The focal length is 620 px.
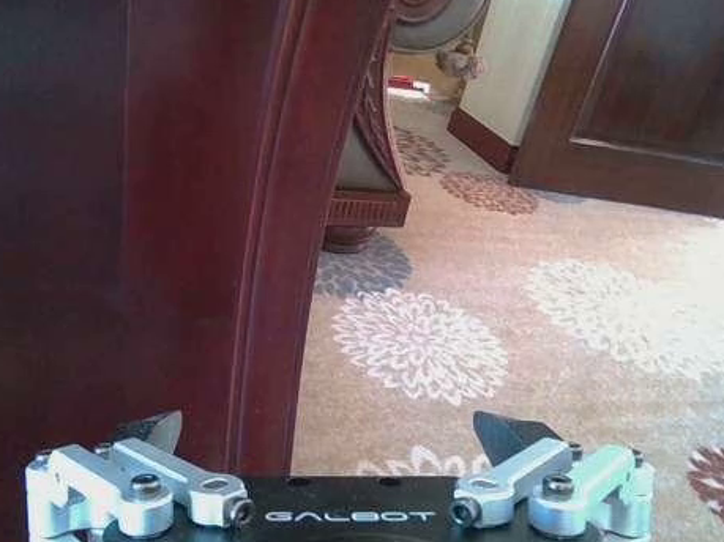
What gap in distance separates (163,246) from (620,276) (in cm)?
134.7

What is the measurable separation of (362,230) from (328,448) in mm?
608

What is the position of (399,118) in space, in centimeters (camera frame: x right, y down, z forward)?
(14.1, -58.6, 241.2)

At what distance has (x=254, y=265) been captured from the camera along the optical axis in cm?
51.6

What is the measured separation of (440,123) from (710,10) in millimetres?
928

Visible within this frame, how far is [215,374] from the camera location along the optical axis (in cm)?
54.9

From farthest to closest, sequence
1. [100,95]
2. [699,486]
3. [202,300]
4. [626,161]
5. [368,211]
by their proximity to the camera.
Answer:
[626,161]
[368,211]
[699,486]
[202,300]
[100,95]

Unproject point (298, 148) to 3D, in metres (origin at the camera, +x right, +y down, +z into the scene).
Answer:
(-0.049, -0.093, 0.469)

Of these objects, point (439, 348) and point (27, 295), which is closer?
point (27, 295)

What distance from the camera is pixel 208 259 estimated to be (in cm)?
49.9

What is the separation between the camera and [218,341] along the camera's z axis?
536 millimetres

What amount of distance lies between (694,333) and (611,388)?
0.381 m

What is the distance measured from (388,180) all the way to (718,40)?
3.914 feet

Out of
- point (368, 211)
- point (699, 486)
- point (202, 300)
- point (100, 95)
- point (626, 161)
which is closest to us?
point (100, 95)

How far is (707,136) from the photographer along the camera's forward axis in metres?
2.003

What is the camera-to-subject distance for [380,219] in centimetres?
130.8

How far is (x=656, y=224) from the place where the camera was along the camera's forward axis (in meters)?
1.965

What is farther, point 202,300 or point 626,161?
point 626,161

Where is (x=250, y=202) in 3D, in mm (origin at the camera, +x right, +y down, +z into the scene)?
(-90, -55, 489)

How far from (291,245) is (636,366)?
0.949 metres

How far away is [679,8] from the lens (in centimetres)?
179.1

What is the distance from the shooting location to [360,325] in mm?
1143

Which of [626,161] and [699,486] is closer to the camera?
[699,486]
